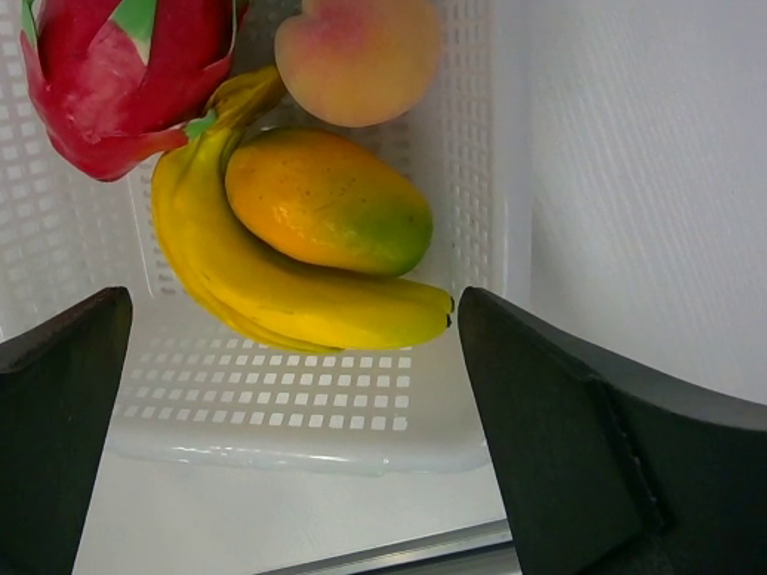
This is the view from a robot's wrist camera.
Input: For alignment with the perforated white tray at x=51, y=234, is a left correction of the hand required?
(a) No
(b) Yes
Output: b
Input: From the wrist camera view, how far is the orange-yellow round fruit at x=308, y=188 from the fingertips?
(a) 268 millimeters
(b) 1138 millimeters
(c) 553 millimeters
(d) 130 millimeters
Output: d
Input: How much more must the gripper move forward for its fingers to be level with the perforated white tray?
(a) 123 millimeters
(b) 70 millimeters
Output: a
